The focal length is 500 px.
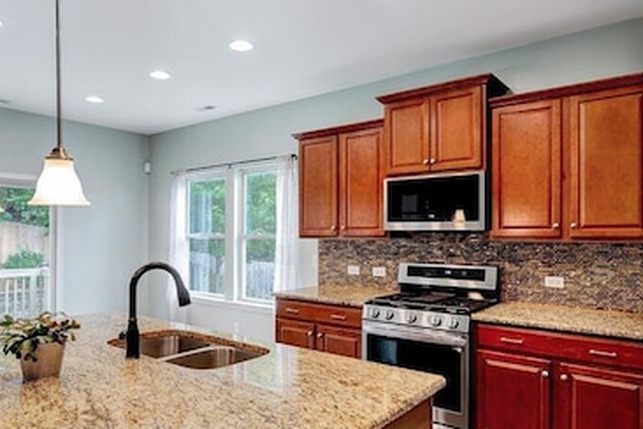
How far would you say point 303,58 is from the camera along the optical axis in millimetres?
3822

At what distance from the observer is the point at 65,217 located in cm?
555

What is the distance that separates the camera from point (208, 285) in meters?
5.77

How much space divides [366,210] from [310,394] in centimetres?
271

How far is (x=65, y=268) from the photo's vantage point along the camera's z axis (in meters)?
5.52

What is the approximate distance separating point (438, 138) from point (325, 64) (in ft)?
3.53

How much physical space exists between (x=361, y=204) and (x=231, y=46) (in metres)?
1.55

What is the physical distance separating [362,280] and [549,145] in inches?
73.6

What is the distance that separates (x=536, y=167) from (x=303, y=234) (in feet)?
6.65

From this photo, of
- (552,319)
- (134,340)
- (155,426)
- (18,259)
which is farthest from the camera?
(18,259)

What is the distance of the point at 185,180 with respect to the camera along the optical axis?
5.97 metres

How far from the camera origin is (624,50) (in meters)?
3.22

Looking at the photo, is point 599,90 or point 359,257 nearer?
point 599,90

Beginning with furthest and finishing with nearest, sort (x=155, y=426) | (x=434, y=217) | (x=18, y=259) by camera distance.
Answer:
(x=18, y=259) > (x=434, y=217) > (x=155, y=426)

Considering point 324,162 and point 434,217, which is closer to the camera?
point 434,217

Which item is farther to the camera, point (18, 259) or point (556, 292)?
point (18, 259)

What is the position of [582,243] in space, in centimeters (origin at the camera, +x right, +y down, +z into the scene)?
(166, 19, 325)

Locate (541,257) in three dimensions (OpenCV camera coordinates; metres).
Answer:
(1.51, 0.30, 3.47)

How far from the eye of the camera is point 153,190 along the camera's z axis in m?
6.38

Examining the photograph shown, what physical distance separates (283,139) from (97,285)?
9.52 feet

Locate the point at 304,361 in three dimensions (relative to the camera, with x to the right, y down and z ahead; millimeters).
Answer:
(-64, 550, 1825)

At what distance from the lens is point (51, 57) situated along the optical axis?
366 cm

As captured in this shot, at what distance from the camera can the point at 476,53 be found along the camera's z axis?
3.75m
